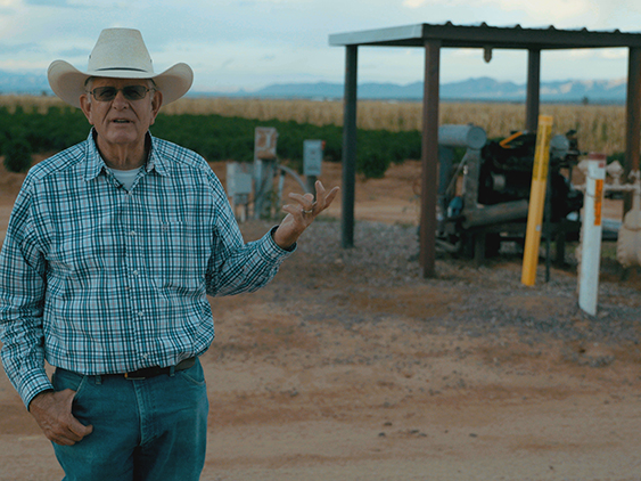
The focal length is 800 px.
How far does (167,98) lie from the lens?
2.72 metres

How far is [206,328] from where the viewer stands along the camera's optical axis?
2.38m

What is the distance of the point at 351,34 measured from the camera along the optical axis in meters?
9.77

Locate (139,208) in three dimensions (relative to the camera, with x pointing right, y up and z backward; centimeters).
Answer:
(-52, 9, -227)

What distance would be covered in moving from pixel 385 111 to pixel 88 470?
159 feet

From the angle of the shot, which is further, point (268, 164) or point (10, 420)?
point (268, 164)

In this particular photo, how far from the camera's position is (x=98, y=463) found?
7.34ft

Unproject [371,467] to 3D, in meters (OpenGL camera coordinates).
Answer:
(0.26, -1.14, -4.03)

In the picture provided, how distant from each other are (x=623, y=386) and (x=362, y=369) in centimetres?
175

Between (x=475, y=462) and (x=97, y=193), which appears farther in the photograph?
(x=475, y=462)

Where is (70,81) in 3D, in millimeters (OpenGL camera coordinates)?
(-787, 499, -2488)

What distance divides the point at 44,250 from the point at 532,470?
2.81 metres

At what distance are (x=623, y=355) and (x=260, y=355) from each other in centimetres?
271

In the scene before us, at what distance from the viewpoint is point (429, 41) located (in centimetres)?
837

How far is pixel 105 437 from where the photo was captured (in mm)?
2220

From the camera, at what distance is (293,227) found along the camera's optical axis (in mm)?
2348

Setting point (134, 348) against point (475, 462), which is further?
point (475, 462)

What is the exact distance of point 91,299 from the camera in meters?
2.20

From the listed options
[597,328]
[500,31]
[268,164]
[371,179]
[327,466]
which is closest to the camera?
[327,466]

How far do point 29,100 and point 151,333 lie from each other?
6900 centimetres

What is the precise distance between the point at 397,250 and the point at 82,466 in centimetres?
822

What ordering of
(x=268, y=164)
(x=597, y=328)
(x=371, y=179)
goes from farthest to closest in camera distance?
(x=371, y=179) > (x=268, y=164) > (x=597, y=328)

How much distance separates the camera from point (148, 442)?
2.27m
